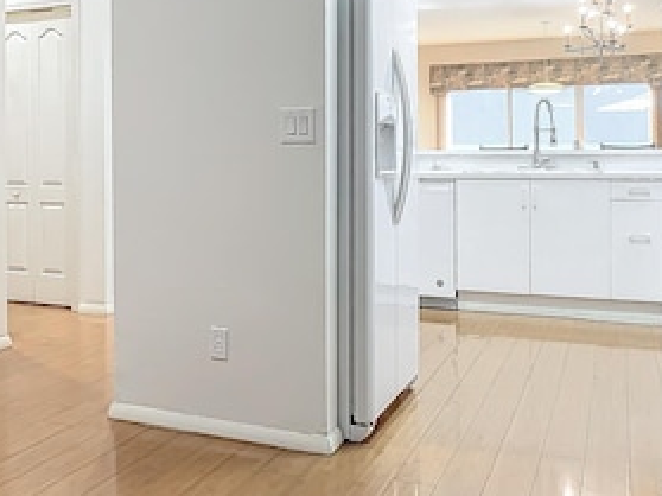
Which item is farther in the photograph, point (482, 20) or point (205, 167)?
point (482, 20)

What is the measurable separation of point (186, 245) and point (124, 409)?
0.75m

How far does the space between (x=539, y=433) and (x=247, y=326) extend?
4.11ft

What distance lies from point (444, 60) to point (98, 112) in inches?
306

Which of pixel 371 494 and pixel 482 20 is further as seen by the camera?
pixel 482 20

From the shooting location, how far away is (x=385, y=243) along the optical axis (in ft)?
11.7

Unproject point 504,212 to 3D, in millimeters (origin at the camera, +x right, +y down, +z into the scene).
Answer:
(1138, -261, 6115)

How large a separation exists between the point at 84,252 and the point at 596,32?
5309 millimetres

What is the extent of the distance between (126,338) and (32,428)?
1.70 ft

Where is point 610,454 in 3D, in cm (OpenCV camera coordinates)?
(100, 74, 350)

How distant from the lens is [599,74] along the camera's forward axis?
1187cm

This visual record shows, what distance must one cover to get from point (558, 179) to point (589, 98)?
22.3ft

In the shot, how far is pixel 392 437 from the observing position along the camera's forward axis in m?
3.54

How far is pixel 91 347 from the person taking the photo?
4.83m

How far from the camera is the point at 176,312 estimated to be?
345cm

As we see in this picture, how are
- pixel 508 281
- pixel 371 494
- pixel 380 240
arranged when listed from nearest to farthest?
pixel 371 494 < pixel 380 240 < pixel 508 281

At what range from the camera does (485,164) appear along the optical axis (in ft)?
23.7

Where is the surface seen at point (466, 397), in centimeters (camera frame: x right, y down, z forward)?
(59, 66, 417)

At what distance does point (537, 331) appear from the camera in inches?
225

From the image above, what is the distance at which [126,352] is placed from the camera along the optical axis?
353 cm

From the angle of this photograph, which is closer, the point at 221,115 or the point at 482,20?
the point at 221,115

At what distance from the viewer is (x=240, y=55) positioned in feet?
10.6

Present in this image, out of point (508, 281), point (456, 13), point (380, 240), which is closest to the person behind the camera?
point (380, 240)
